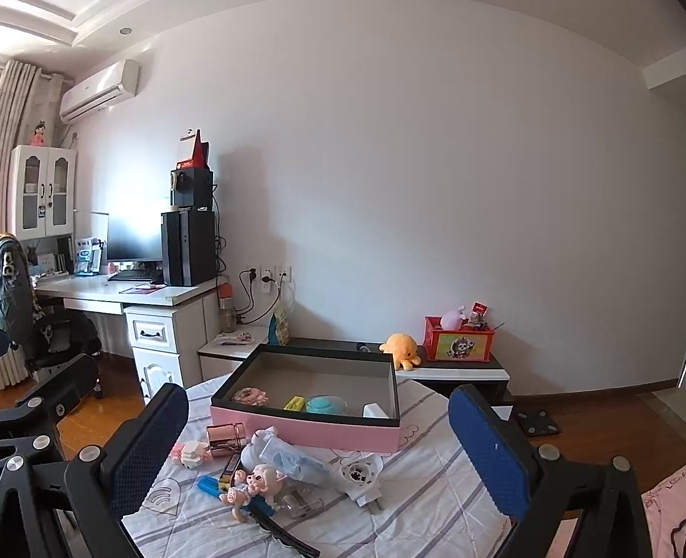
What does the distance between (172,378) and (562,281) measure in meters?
2.132

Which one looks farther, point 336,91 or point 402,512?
point 336,91

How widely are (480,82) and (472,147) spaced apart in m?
0.438

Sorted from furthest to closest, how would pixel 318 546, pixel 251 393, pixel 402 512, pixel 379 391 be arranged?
1. pixel 379 391
2. pixel 251 393
3. pixel 402 512
4. pixel 318 546

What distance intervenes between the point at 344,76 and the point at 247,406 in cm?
169.0

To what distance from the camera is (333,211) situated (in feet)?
5.144

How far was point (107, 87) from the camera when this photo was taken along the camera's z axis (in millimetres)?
1393

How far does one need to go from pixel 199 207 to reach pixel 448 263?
129.4cm

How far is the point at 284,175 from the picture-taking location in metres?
1.564

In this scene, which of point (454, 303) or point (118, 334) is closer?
point (454, 303)

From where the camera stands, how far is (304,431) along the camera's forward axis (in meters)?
0.394

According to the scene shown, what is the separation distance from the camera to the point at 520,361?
5.201ft

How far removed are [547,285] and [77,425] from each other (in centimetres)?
277.4

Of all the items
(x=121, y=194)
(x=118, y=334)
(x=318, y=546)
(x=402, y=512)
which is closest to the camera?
(x=318, y=546)

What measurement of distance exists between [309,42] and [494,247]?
1560 mm

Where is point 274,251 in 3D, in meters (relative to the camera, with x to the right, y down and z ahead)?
(-0.360, -0.147, 1.621)

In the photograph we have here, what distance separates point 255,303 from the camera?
165.1 centimetres

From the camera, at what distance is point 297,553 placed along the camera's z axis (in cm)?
21.5

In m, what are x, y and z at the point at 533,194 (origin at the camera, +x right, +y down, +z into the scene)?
(1.068, -0.481, 1.458)

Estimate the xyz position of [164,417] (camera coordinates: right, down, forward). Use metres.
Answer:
(-0.055, 0.043, 0.079)

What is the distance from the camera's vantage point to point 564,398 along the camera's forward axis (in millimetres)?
1580

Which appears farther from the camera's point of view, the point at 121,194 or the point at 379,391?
the point at 121,194

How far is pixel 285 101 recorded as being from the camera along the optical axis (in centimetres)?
150.9
